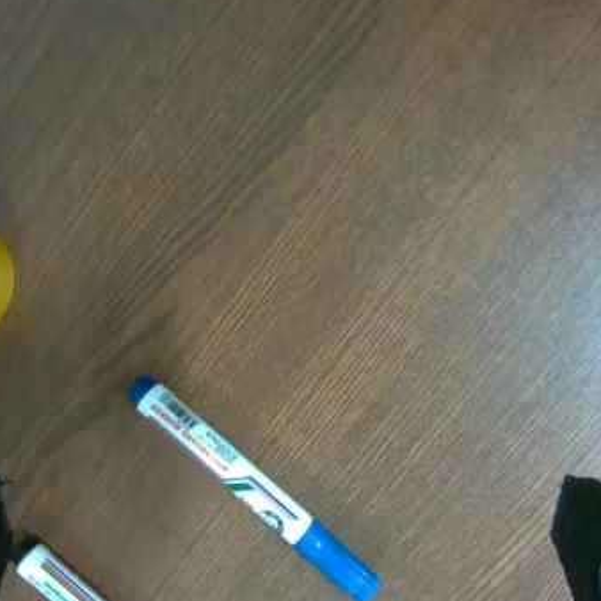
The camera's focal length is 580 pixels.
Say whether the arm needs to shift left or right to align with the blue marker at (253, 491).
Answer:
Left.
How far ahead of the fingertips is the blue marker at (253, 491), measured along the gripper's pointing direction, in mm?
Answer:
123 mm.
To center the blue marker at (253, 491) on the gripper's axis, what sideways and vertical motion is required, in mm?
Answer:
Left: 15 mm, then down: 114 mm.
